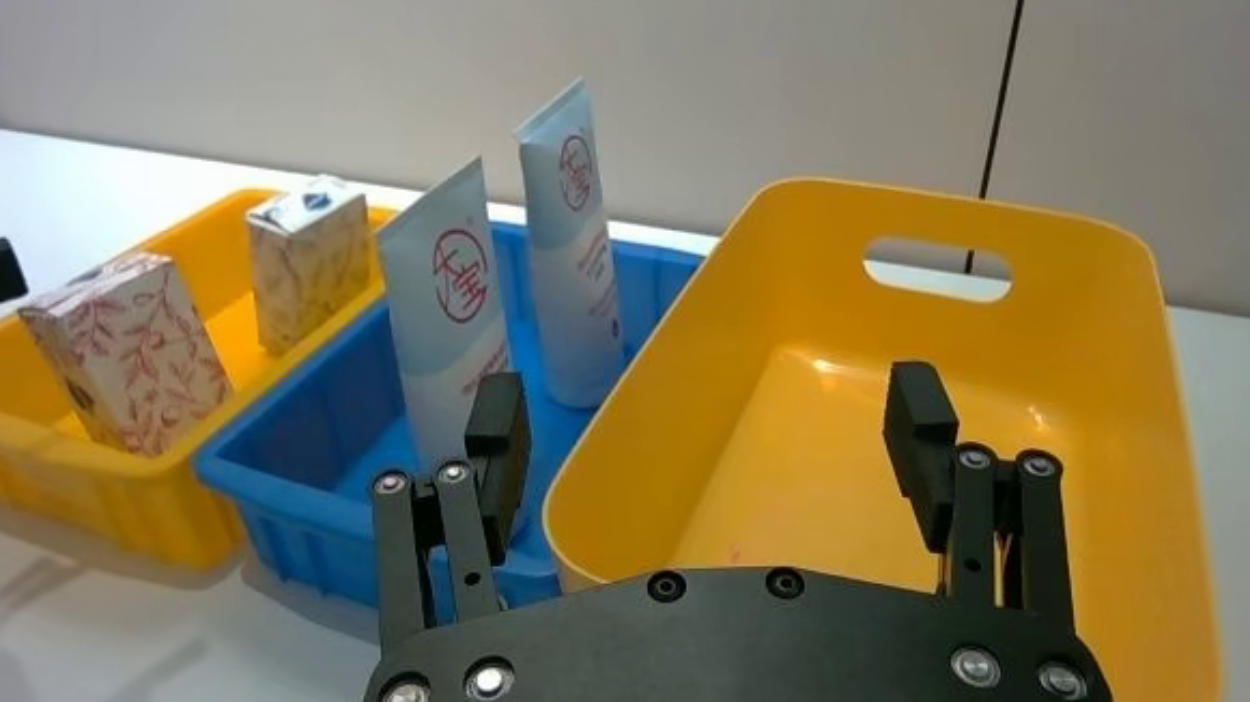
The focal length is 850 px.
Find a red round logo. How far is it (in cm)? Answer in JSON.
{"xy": [461, 274], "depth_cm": 33.0}
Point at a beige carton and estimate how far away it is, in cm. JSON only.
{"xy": [308, 263], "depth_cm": 47.2}
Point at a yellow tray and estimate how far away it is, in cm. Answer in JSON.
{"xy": [80, 476], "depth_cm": 37.1}
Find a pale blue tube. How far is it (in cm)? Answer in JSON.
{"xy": [566, 237], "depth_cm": 40.9}
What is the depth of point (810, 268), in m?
0.478
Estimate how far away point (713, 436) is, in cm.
42.0
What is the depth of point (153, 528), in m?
0.377
